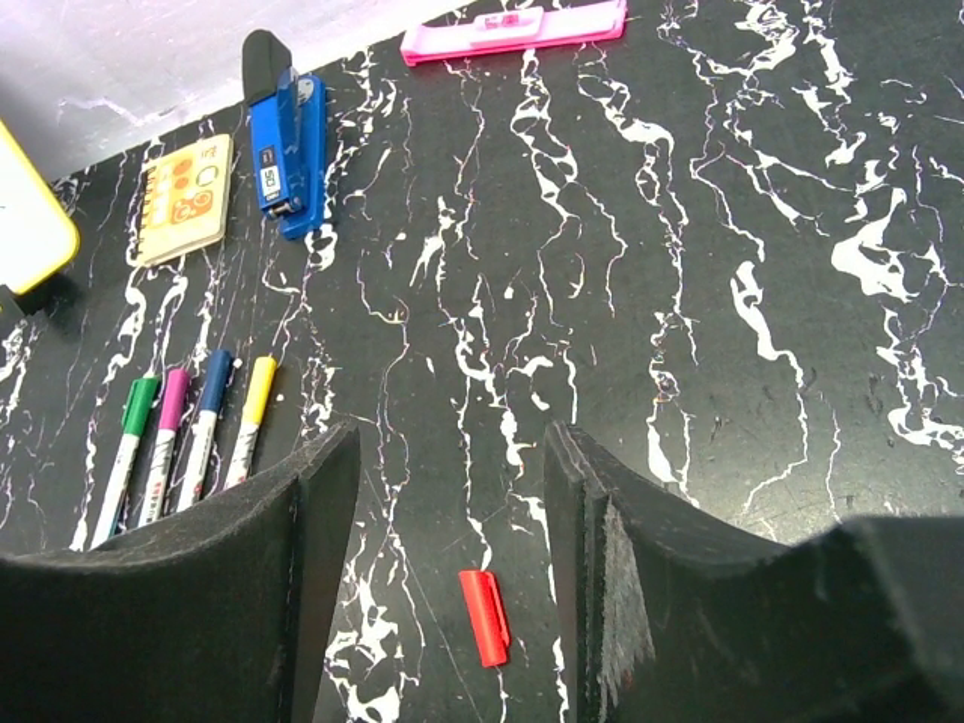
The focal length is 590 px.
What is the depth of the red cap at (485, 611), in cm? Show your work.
Actual span ≈ 4.1 cm
Edge pixels: (475, 570), (500, 666)
Apparent span = sqrt((500 - 475)^2 + (666 - 570)^2) = 99 px
Depth = focal length * actual span / apparent span = 590 * 4.1 / 99 = 24.4 cm
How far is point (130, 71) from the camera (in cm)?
50.0
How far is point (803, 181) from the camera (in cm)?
29.2
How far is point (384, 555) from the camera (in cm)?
30.0
